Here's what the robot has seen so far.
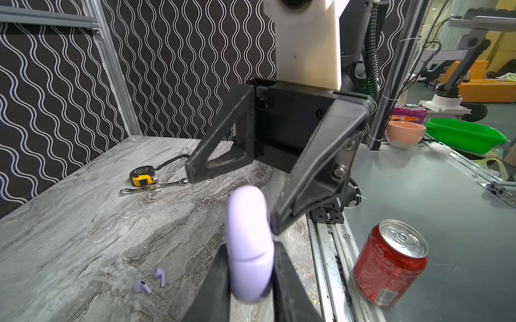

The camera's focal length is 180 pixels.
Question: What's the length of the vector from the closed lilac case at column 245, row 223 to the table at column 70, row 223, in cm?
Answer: 55.1

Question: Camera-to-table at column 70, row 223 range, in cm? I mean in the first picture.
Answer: 41.4

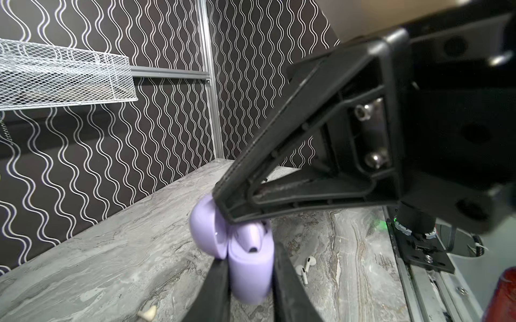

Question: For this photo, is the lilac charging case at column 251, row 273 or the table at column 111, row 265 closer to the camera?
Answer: lilac charging case

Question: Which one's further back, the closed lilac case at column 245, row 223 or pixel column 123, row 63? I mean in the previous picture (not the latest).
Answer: pixel column 123, row 63

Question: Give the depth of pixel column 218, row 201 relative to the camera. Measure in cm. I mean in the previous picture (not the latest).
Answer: 47.0

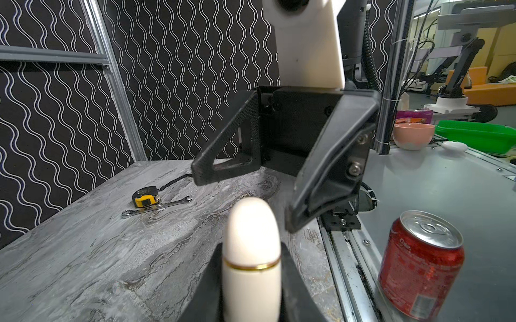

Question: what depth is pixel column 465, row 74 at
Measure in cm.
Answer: 91.9

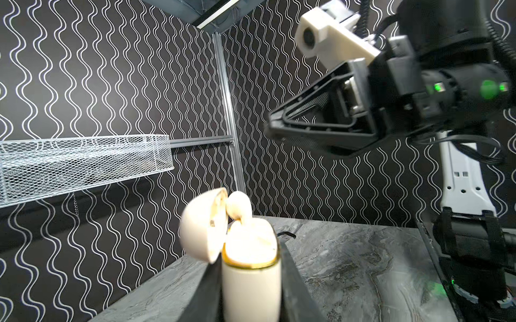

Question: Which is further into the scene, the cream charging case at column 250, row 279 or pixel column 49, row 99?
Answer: pixel column 49, row 99

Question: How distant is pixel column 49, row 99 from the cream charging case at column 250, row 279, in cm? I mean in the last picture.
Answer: 69.2

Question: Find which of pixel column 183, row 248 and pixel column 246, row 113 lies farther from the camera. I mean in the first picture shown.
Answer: pixel column 183, row 248

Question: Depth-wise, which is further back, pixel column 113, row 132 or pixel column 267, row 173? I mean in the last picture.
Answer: pixel column 267, row 173

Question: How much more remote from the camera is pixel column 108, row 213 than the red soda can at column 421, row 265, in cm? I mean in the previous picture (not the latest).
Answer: 29.2

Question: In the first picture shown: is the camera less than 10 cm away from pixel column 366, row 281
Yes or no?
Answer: No

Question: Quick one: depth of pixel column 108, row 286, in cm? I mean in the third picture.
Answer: 31.3

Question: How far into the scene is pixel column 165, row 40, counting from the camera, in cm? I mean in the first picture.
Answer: 65.3

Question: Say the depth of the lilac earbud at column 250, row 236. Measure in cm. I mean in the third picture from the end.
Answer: 7.8

